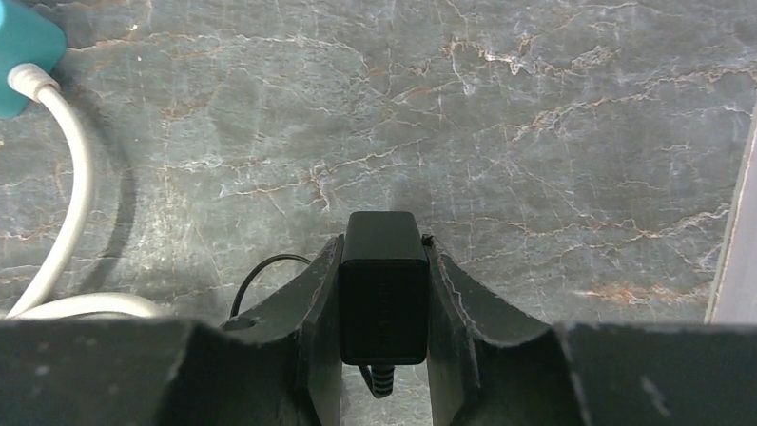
Drawing a vertical line through the teal socket strip @ (19, 50), how many of the black plug @ (383, 293) and the teal socket strip @ (19, 50) lie strictly to its right in the picture: one or none? Answer in JSON. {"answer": "one"}
In the image, which direction should the black plug @ (383, 293) be nudged to increase its distance from the teal socket strip @ (19, 50), left or right? Answer in JSON. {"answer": "right"}
